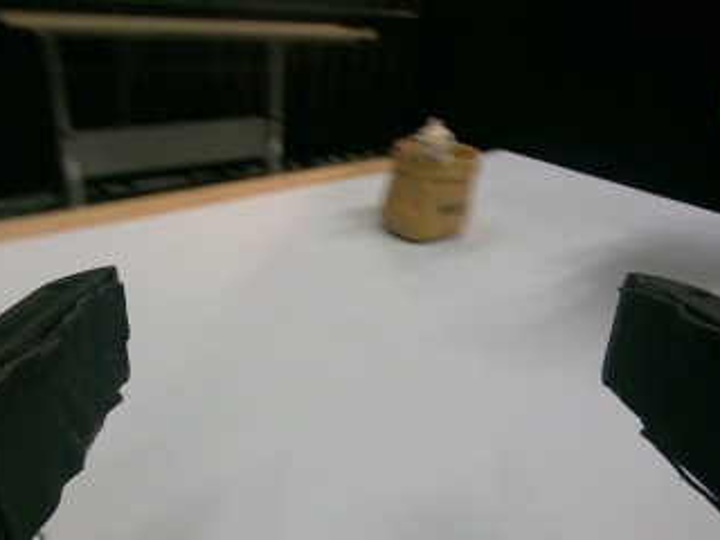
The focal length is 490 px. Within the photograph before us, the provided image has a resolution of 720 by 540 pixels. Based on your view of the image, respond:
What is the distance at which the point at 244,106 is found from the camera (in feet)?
6.70

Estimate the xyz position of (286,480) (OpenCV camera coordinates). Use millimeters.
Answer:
(-33, 93, 213)

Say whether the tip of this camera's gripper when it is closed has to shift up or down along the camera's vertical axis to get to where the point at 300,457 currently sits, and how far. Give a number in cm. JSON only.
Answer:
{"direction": "down", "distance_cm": 8.0}

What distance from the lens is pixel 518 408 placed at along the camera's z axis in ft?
0.90

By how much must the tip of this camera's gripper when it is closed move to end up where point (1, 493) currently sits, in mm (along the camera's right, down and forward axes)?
(-42, 19, -60)

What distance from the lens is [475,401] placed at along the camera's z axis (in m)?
0.28

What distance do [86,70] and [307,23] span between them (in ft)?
2.80

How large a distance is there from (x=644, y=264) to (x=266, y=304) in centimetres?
34.7

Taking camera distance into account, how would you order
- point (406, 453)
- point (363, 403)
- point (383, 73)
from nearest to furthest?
1. point (406, 453)
2. point (363, 403)
3. point (383, 73)

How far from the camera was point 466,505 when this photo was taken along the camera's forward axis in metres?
0.21

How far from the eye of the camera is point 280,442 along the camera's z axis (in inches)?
9.09

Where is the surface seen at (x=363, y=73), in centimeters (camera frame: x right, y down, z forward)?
(1.1, -101.6, 252.8)

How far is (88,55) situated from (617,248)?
179.8 cm

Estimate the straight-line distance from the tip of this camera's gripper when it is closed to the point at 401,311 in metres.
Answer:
0.24

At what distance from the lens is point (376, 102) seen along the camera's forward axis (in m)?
2.67

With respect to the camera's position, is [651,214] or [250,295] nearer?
[250,295]

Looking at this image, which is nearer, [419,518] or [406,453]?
[419,518]

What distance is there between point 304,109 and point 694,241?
216.1 cm

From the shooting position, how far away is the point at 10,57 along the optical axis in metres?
1.59

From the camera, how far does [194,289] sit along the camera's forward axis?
342mm

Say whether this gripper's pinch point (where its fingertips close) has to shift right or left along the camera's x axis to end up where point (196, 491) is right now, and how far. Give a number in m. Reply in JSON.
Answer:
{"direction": "left", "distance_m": 0.069}

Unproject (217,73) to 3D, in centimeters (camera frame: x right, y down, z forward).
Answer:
(-57.3, -78.7, 190.6)

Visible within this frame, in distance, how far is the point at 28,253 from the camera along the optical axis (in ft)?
1.18

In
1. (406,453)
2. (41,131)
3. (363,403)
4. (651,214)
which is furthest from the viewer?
(41,131)

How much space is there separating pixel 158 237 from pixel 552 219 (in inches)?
15.87

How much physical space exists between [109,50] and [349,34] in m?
0.88

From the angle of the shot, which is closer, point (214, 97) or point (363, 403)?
point (363, 403)
